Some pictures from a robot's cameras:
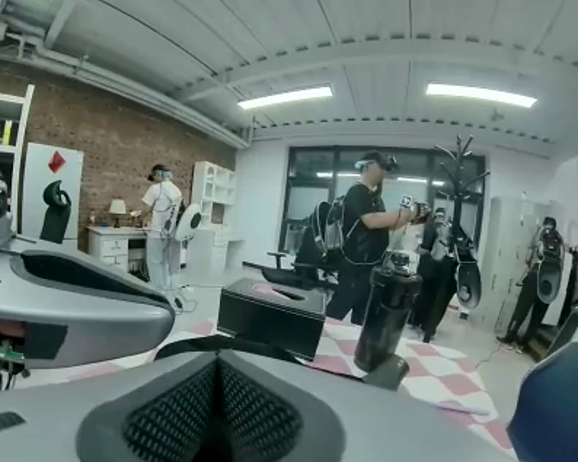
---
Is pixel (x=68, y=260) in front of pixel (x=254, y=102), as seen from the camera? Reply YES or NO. YES
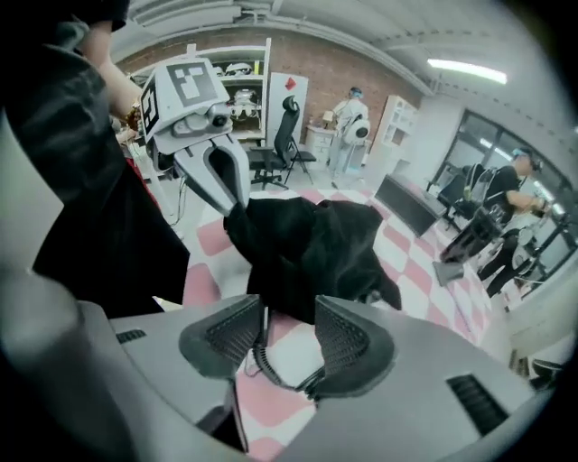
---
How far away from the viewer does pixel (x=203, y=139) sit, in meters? 0.13 m
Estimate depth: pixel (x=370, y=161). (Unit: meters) 2.87 m
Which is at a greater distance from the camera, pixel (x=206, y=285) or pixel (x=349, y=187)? pixel (x=349, y=187)
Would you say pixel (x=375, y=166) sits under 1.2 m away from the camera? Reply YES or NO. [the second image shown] NO
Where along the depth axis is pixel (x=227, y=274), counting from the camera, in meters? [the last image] 0.21 m
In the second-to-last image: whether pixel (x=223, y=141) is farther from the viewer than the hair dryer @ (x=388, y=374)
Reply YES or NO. YES
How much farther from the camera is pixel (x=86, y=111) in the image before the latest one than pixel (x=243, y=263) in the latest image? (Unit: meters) 1.54 m
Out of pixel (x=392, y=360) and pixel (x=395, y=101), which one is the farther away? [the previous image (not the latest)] pixel (x=395, y=101)
